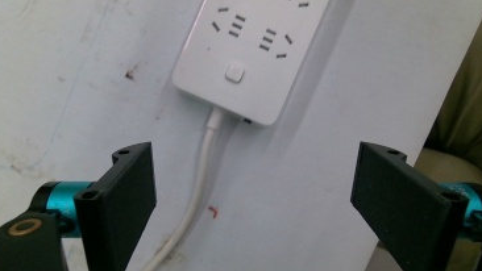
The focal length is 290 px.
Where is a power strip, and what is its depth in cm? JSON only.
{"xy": [246, 45], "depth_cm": 21.5}
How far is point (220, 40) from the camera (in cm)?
21.4
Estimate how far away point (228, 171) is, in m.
0.247
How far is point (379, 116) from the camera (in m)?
0.248
